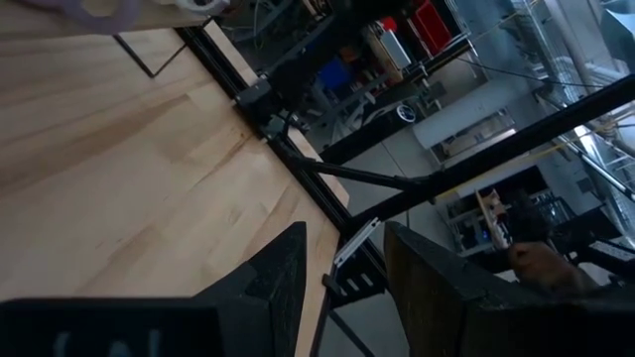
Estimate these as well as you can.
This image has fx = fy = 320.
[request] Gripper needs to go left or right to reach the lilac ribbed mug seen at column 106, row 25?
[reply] left
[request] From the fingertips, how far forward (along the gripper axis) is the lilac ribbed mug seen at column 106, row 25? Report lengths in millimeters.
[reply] 208
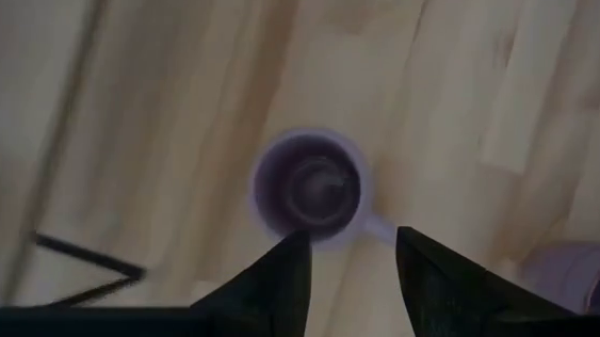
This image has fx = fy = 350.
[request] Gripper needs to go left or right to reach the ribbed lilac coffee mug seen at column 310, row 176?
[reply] left
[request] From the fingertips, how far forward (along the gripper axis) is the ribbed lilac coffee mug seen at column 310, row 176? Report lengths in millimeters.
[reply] 202
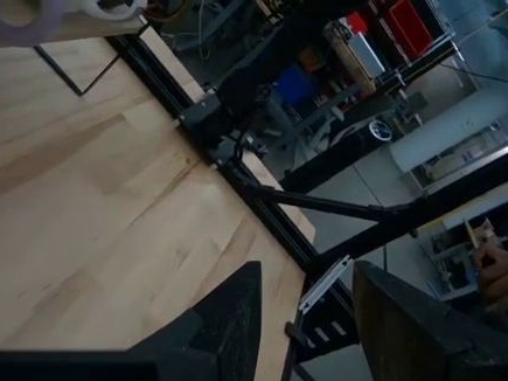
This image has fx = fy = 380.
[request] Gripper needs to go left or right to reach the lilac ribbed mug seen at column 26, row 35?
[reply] left
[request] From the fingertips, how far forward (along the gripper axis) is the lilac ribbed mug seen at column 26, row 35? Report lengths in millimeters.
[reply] 208
